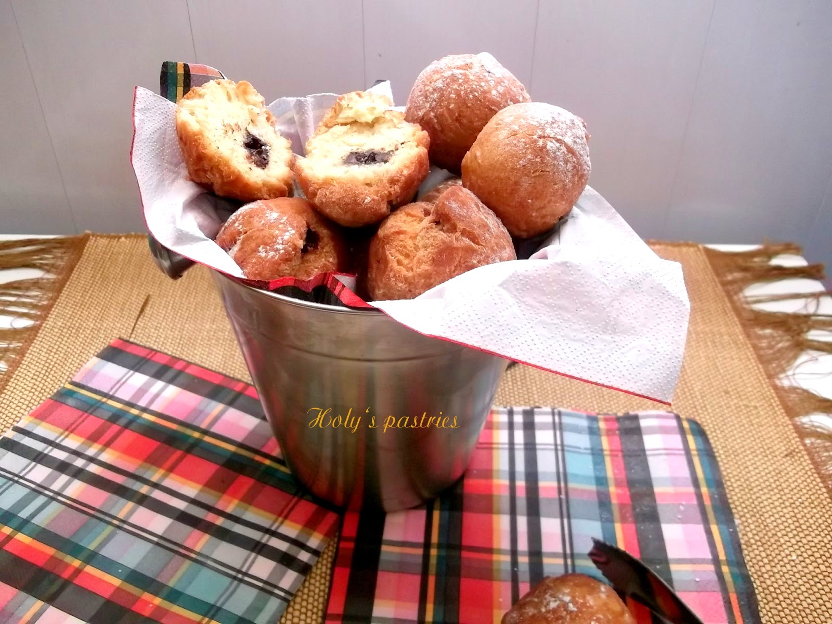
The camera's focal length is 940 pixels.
Set the gripper width for the powdered sugar doughnut at 529,166: how wide is it?
[A] 9.9 centimeters [B] 16.4 centimeters [C] 5.9 centimeters
C
Can u tell how long the metal bucket is
[A] 15.2 centimeters [B] 23.1 centimeters
A
Which is farther out, the metal bucket or the white paper napkin at 489,303?
[A] the metal bucket [B] the white paper napkin
A
